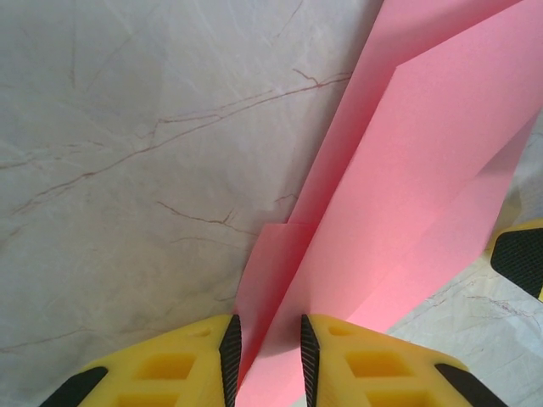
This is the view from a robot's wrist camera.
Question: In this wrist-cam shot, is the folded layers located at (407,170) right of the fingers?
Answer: yes

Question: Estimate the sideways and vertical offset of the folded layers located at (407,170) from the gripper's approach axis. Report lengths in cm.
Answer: 4.1 centimeters right, 3.8 centimeters up

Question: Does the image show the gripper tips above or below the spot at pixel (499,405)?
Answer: above

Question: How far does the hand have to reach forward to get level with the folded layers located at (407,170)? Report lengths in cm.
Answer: 2.5 centimeters

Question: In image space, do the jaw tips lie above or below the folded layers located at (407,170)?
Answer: below

